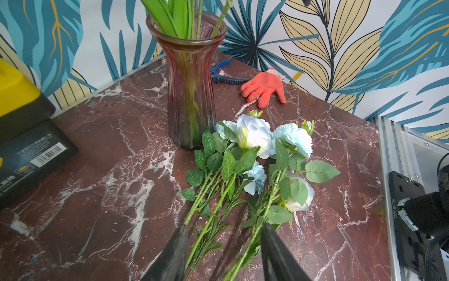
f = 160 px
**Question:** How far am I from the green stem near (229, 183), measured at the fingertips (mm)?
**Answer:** Approximately 180 mm.

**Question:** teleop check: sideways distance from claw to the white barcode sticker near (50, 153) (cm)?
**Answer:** Left: 28.6 cm.

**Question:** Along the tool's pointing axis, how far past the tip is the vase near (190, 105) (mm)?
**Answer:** Approximately 197 mm.

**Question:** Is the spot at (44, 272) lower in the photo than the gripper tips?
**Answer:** Yes.

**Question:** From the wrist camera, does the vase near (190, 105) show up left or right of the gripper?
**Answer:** Left.

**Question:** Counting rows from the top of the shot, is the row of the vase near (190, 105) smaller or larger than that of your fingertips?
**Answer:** Smaller.

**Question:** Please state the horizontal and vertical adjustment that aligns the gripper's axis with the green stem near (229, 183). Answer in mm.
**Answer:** Right: 10 mm, then down: 99 mm.

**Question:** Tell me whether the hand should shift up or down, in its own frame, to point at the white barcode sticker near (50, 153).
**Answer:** Down.

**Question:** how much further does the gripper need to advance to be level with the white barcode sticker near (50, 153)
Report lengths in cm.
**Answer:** Approximately 16.0 cm.

